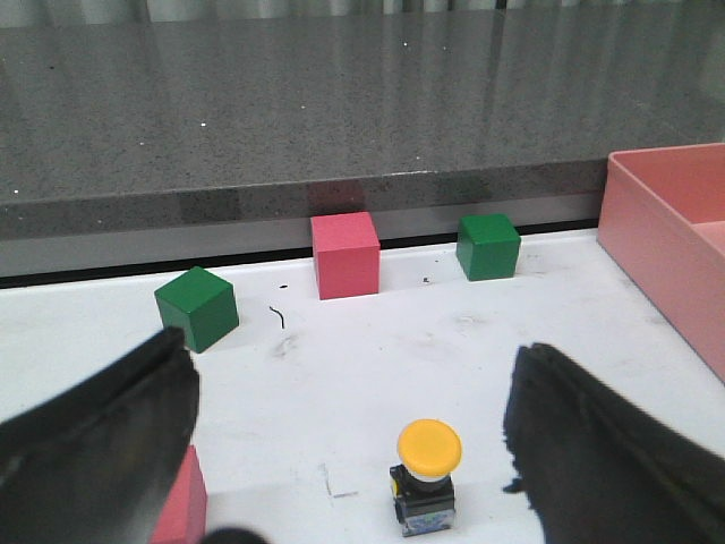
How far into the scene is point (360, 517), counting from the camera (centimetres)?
Depth: 37.7 centimetres.
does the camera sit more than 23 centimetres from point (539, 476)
no
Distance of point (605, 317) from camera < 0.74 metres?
yes
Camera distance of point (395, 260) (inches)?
Point (395, 260) sits about 23.9 inches away.
